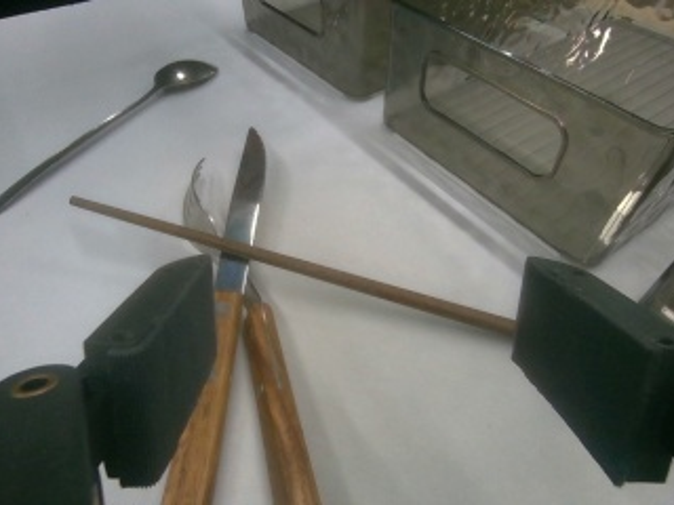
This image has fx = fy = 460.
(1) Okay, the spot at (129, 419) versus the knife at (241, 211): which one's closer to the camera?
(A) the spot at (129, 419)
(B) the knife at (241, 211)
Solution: A
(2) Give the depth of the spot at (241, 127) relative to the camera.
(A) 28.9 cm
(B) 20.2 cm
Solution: A
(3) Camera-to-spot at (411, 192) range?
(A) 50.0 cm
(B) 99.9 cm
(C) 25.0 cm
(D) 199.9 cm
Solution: C
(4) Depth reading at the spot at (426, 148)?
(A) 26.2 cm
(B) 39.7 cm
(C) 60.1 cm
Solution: A
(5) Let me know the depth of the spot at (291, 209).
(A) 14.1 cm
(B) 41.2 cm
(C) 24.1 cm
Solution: C
